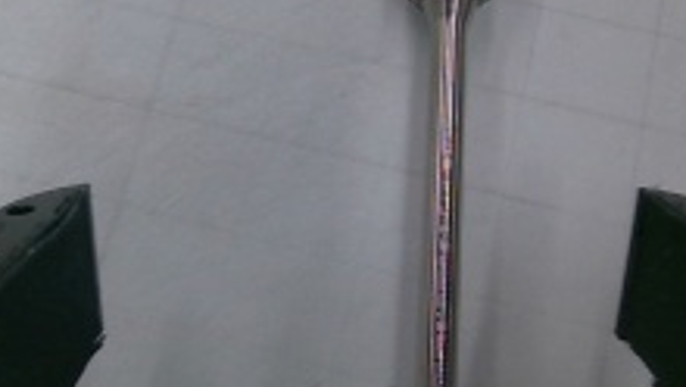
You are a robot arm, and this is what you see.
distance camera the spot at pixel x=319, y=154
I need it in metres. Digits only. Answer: 0.133
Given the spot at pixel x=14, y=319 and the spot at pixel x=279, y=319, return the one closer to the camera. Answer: spot at pixel x=14, y=319
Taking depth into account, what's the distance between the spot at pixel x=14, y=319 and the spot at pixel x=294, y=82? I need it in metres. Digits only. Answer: 0.079
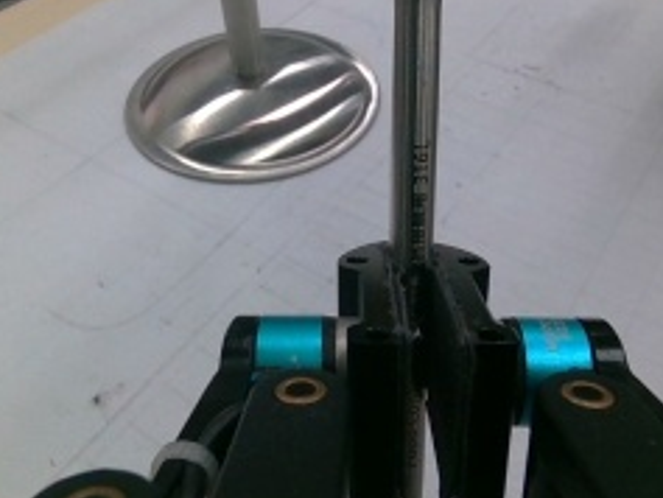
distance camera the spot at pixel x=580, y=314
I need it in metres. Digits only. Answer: 0.254
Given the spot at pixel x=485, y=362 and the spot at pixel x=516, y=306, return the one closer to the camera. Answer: spot at pixel x=485, y=362
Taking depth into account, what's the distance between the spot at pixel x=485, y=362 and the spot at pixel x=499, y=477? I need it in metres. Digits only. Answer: 0.016
